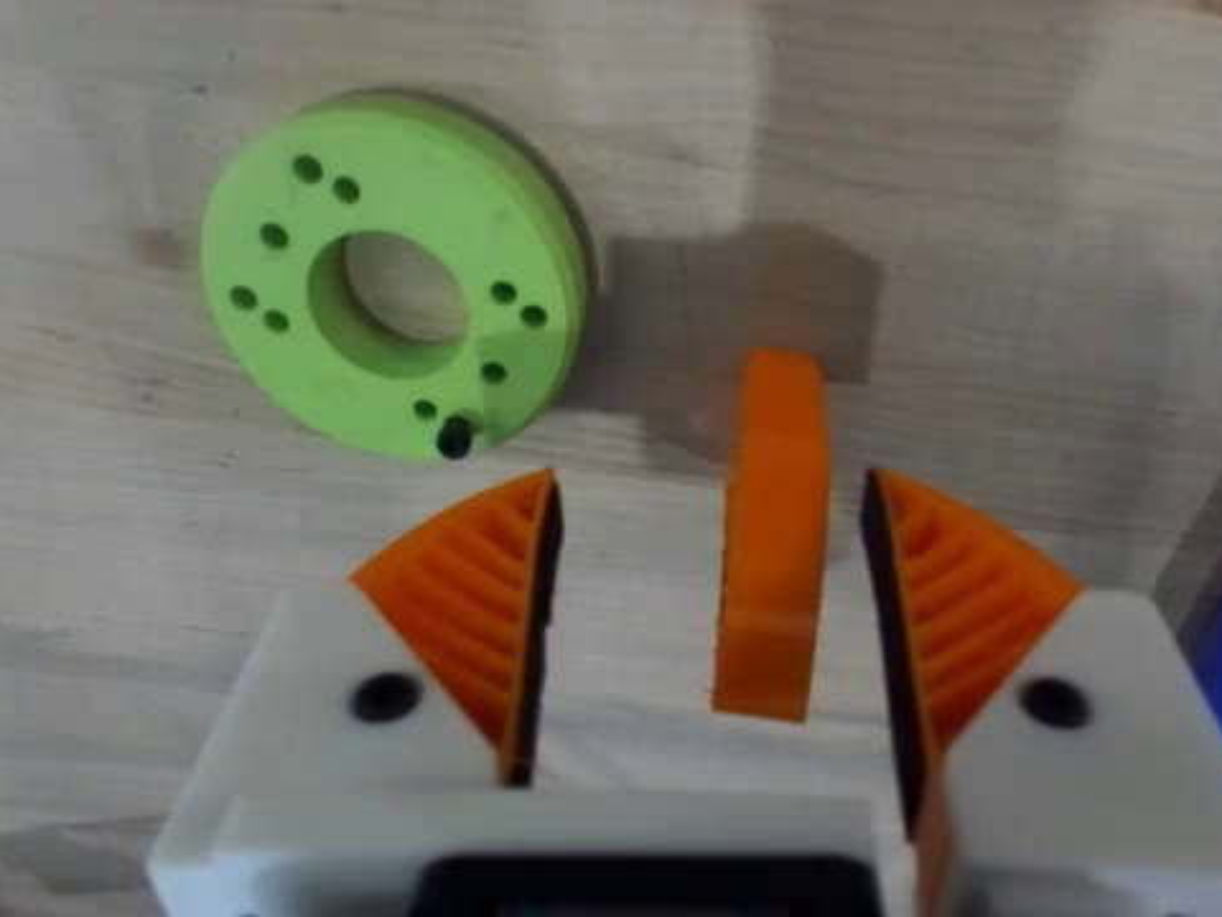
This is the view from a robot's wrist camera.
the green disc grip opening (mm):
86
